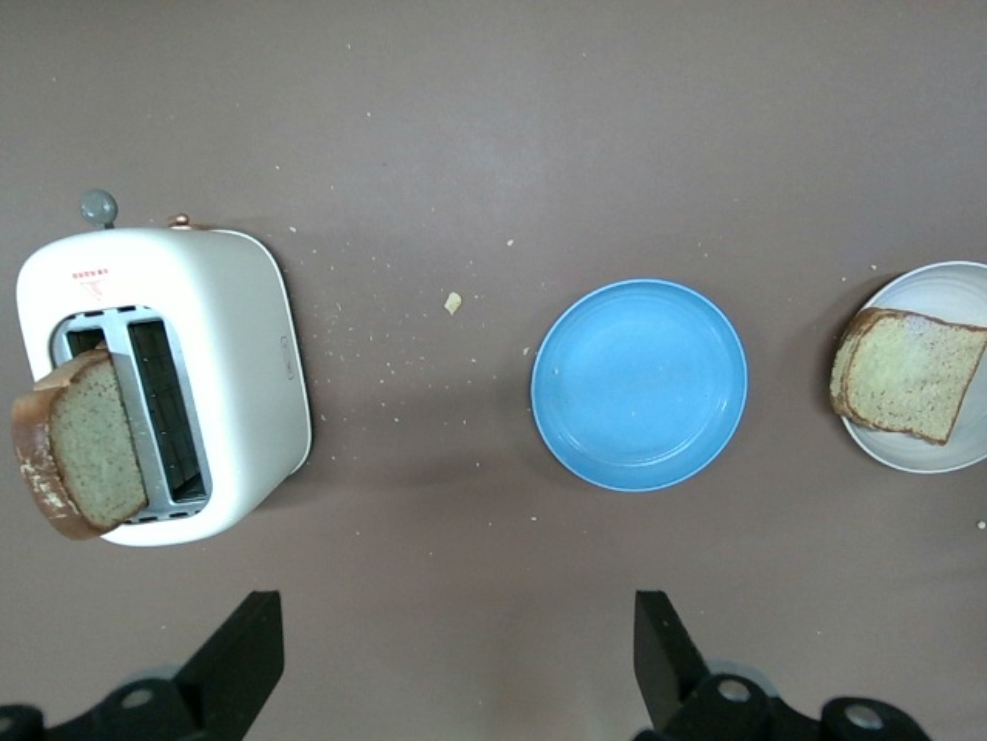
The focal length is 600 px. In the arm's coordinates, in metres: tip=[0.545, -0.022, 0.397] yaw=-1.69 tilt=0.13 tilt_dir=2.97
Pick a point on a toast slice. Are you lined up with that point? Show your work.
Toast slice: at (73, 443)
Where the gripper would land: (489, 349)
Error right in the picture ≈ -0.244 m
Error up in the picture ≈ -0.013 m
Picture right, in the arm's axes = (cos(yaw), sin(yaw)) = (cos(-1.69), sin(-1.69)) = (-0.119, -0.993)
Picture up, in the arm's axes = (-sin(yaw), cos(yaw)) = (0.993, -0.119)
Move = error right · picture right + error up · picture up = -0.244 · (-0.119, -0.993) + (-0.013) · (0.993, -0.119) = (0.016, 0.244) m
Goal = tip + move = (0.545, -0.022) + (0.016, 0.244) = (0.561, 0.222) m
Length of the move = √(0.016² + 0.244²) = 0.245 m
Lined up (within 0.02 m)? 0.245 ≥ 0.02, so no
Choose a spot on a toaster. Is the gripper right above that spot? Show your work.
Toaster: at (187, 307)
Where the gripper would land: (489, 349)
Error right in the picture ≈ -0.196 m
Error up in the picture ≈ 0.060 m
Picture right, in the arm's axes = (cos(yaw), sin(yaw)) = (cos(-1.69), sin(-1.69)) = (-0.119, -0.993)
Picture up, in the arm's axes = (-sin(yaw), cos(yaw)) = (0.993, -0.119)
Move = error right · picture right + error up · picture up = -0.196 · (-0.119, -0.993) + 0.060 · (0.993, -0.119) = (0.083, 0.187) m
Goal = tip + move = (0.545, -0.022) + (0.083, 0.187) = (0.628, 0.165) m
Length of the move = √(0.083² + 0.187²) = 0.205 m
Lined up (within 0.02 m)? 0.205 ≥ 0.02, so no
